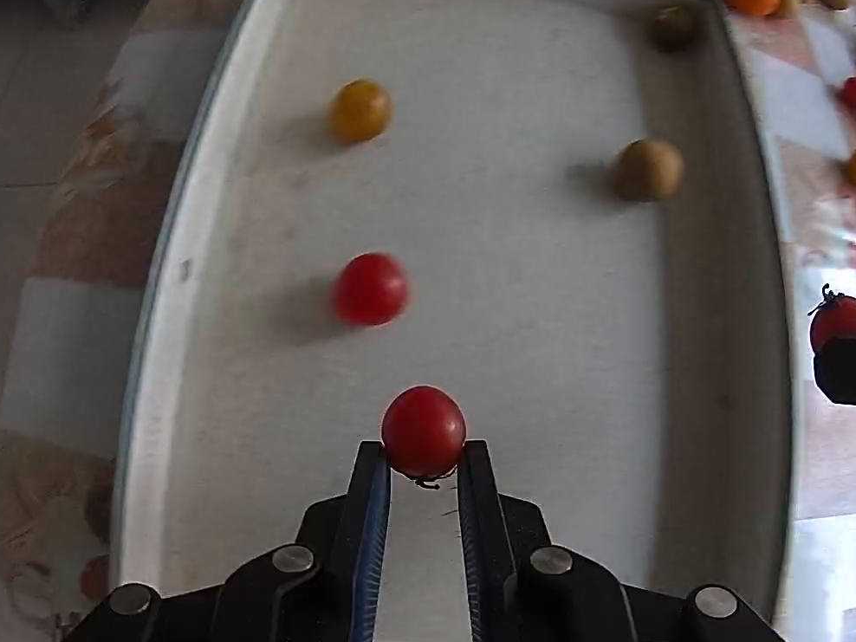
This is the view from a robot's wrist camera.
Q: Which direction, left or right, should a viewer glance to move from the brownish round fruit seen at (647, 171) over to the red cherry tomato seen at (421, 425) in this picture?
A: Left.
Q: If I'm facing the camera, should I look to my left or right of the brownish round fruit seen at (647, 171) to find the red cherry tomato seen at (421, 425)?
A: Right.
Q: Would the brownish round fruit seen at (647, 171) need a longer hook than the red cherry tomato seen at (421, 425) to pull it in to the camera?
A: Yes.
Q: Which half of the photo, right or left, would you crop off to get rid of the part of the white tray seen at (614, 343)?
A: Right.
